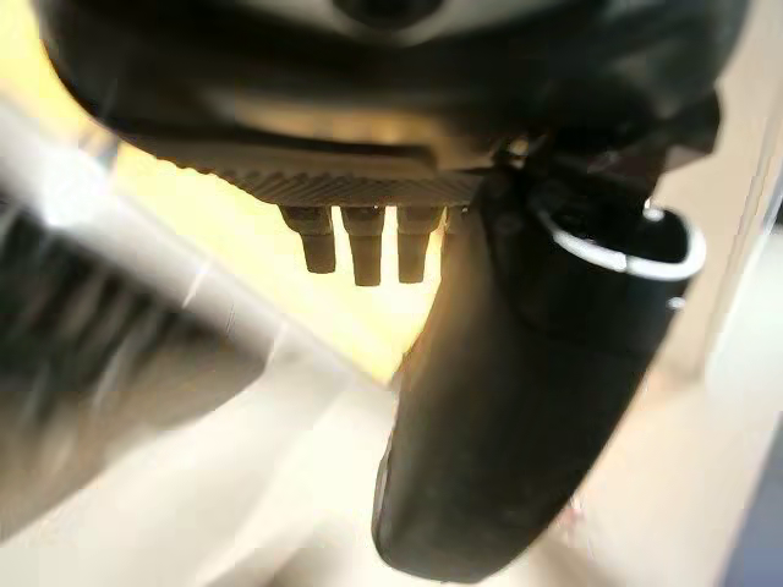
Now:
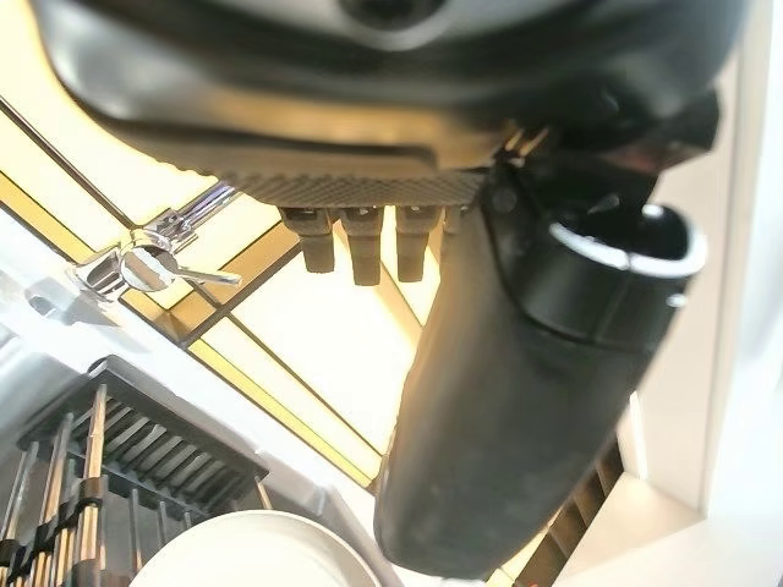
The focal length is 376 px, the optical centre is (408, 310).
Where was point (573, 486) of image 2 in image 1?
on the gripper
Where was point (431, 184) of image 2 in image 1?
on the gripper
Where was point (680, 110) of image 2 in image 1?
on the gripper
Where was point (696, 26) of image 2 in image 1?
on the gripper
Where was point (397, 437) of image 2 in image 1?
on the gripper
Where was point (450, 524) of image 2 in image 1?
on the gripper
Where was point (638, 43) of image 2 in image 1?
on the gripper
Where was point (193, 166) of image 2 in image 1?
on the gripper
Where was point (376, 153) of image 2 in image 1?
on the gripper
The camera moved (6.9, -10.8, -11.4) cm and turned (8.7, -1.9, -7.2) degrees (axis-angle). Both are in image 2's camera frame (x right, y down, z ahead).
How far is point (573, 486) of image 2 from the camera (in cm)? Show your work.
Match in image 1: it moves with the camera, so can't triangulate
Estimated depth: about 6.9 cm
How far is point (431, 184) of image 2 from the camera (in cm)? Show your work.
Match in image 1: it moves with the camera, so can't triangulate
Estimated depth: about 7.3 cm
